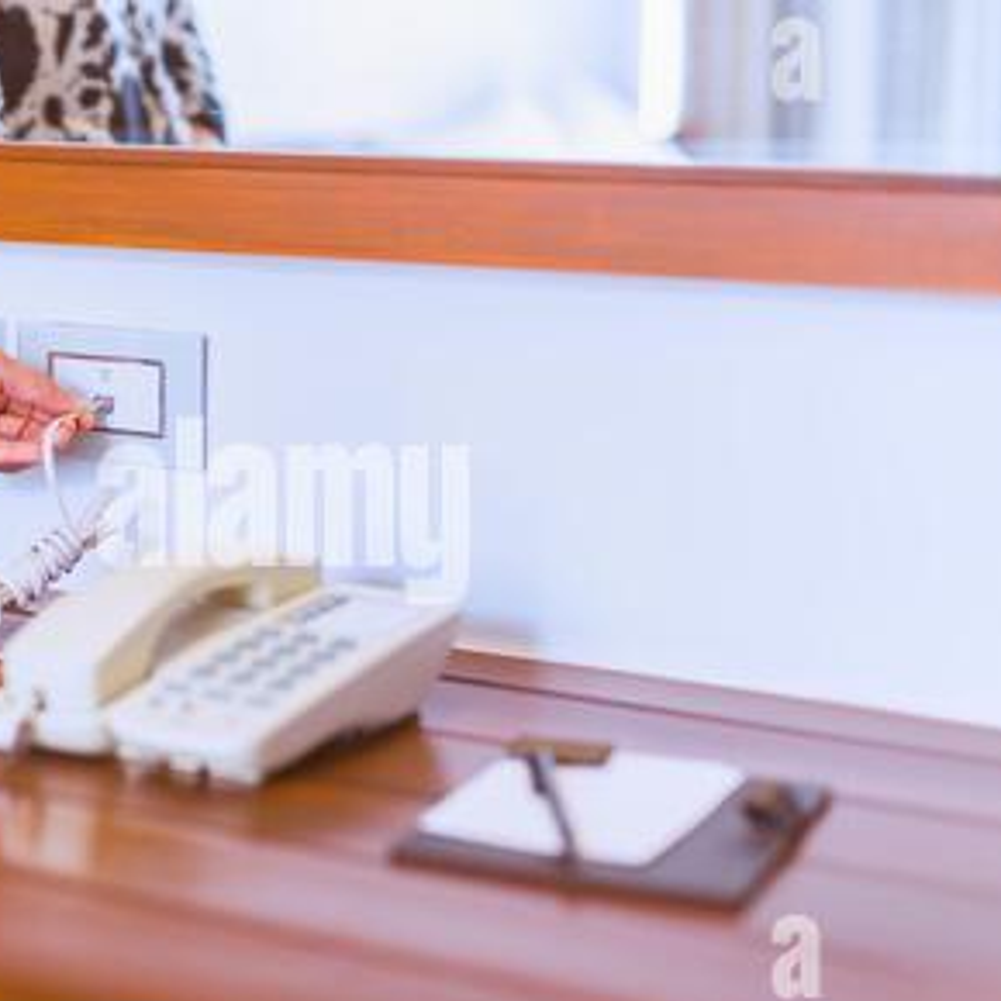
* **camera proximity the white landline telephone vs the wall plate seen at x=139, y=374:** the white landline telephone
* **the pen z distance from camera:** 1.3 m
